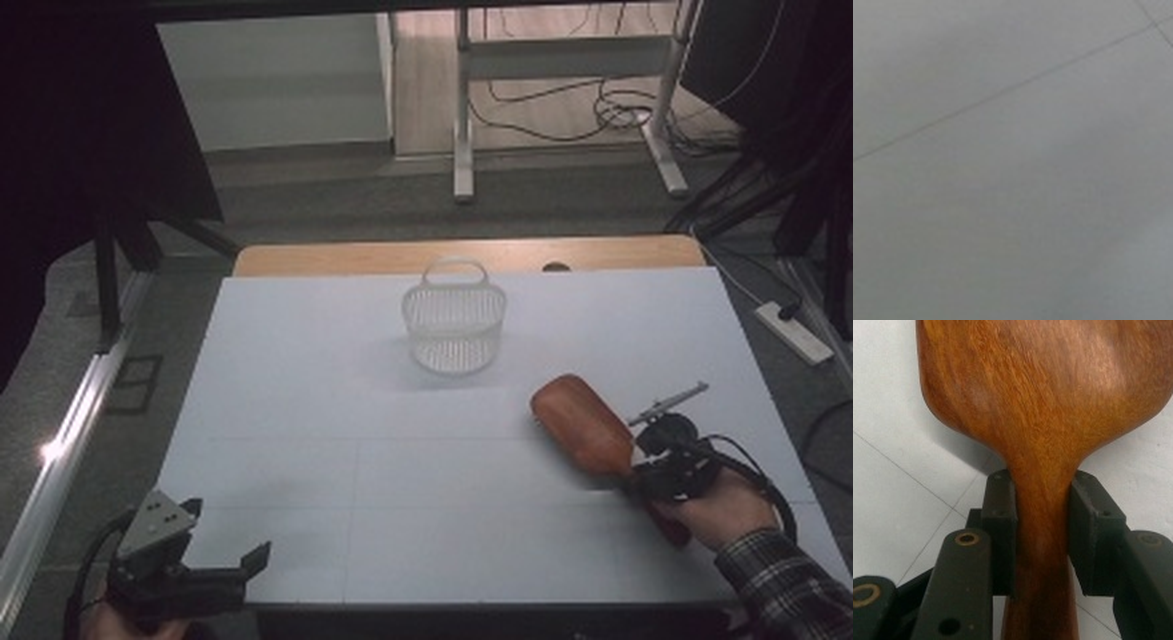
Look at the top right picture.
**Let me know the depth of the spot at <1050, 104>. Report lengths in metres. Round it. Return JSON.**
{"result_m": 0.22}

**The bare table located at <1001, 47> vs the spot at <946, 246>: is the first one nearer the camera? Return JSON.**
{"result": false}

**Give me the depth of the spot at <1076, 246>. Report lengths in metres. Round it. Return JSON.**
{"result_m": 0.20}

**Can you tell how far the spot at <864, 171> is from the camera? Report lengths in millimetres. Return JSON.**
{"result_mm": 204}

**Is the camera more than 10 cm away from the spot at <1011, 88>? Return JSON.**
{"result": true}

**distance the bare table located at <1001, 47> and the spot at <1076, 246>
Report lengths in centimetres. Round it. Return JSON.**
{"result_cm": 9}

